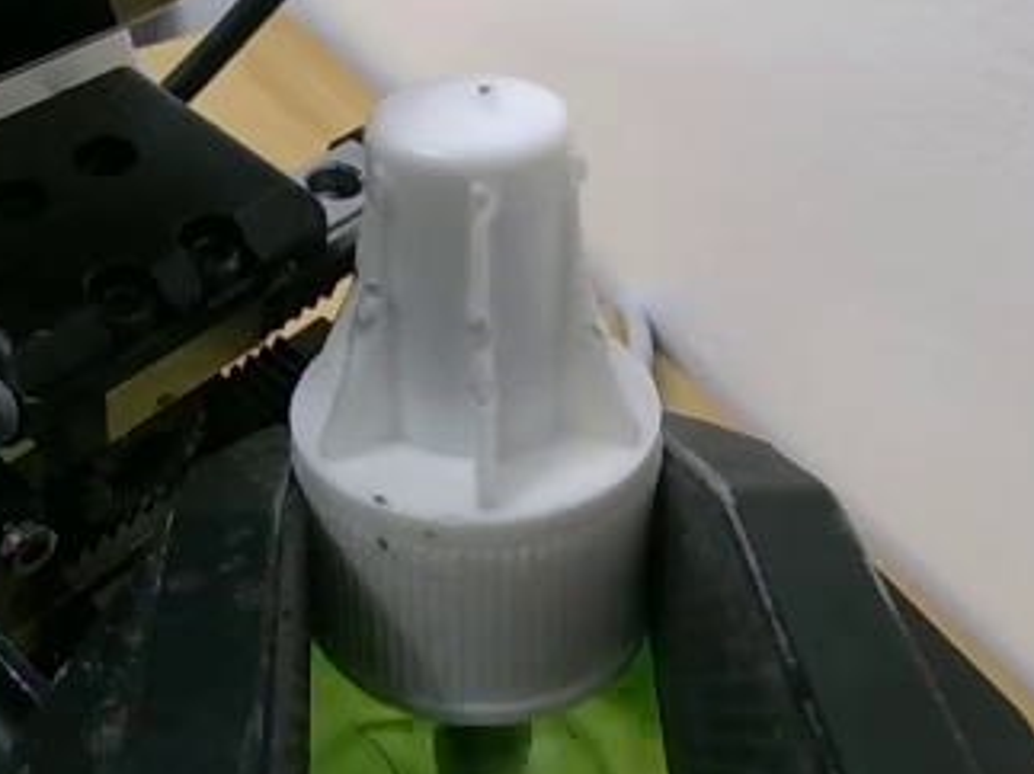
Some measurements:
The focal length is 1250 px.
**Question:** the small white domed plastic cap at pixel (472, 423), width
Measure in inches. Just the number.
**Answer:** 1.0

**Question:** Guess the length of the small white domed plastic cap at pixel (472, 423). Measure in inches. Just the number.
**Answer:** 1.7

